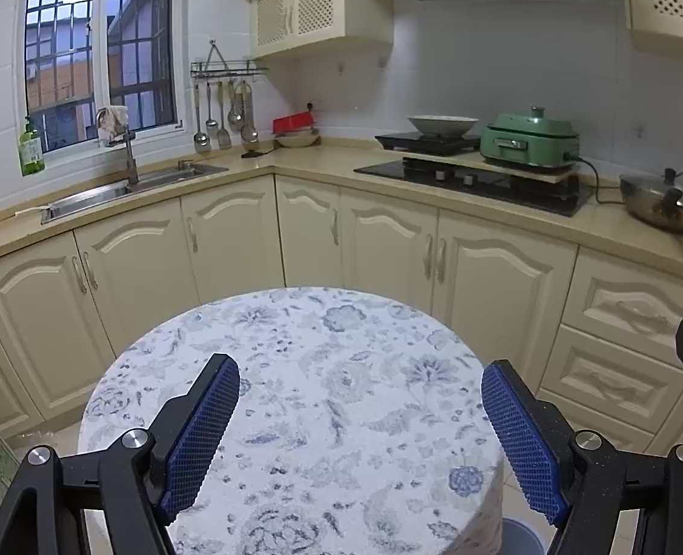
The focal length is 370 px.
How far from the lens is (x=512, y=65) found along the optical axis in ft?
3.850

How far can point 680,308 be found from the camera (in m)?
0.596

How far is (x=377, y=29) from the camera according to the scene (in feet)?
4.670

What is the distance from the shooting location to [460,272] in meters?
1.055

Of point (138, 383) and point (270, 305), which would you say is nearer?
point (138, 383)

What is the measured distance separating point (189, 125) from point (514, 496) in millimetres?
2185

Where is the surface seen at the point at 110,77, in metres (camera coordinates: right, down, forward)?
(-1.211, -1.014, 1.468)

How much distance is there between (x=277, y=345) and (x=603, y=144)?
1.265 meters

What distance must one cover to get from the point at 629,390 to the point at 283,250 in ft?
4.842

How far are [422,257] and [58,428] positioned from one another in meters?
1.599

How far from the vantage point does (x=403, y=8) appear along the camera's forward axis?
1.392 meters

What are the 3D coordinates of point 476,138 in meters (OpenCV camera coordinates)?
(0.480, -0.497, 1.220)

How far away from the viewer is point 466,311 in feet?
3.573

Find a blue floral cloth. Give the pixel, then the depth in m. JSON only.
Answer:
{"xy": [297, 421], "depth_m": 0.441}

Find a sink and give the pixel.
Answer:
(134, 191)

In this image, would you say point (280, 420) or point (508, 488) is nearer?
point (280, 420)

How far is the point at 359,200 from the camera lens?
4.097 feet

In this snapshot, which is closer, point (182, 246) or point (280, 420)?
point (280, 420)

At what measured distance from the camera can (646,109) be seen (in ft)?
2.822
